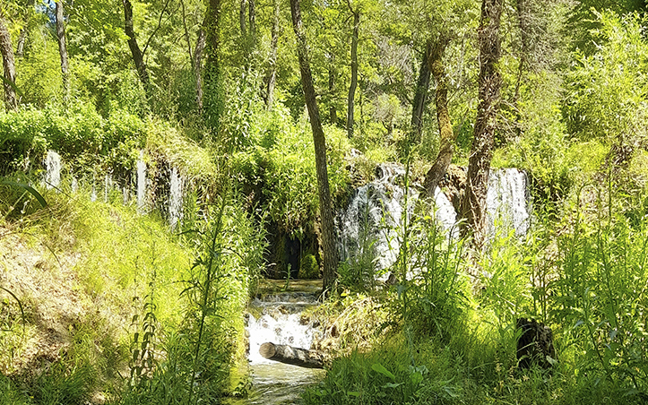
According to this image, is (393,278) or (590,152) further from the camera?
(590,152)

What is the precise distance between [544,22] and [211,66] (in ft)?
24.4

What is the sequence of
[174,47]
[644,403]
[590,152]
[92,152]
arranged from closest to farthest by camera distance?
[644,403] < [92,152] < [590,152] < [174,47]

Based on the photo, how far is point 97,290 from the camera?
187 inches

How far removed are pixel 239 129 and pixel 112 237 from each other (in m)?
4.39

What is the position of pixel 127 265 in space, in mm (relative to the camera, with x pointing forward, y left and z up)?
(5247, 2198, -709)

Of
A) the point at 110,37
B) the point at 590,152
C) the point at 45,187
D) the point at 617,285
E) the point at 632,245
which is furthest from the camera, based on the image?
the point at 110,37

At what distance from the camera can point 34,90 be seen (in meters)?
21.2

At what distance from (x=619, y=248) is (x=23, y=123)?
8.19m

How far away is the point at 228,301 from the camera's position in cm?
519

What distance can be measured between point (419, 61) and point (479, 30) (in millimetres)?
16235

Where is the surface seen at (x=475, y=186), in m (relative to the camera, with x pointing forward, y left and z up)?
(6.80, -2.21, 0.23)

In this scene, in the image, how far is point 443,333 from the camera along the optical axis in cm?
426

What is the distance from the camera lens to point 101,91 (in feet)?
61.4

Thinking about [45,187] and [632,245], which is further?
[45,187]

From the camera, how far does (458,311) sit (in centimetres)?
437

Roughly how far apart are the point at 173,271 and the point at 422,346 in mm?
3153

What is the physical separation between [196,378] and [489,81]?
5500 mm

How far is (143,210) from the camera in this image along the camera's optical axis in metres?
7.52

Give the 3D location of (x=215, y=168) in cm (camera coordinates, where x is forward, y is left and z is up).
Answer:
(855, 198, 63)

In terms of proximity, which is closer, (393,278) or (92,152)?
(393,278)

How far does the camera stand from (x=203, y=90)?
1140cm

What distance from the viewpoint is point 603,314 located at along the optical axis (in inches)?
130
